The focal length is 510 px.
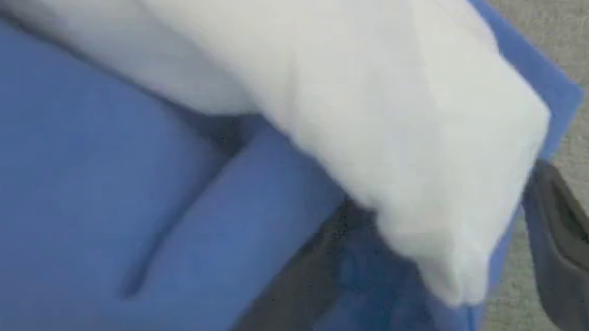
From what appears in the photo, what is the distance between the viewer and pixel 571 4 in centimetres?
11.8

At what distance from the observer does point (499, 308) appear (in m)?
0.120

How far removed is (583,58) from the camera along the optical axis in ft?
0.389

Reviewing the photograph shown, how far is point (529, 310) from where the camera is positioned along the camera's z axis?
0.383 ft
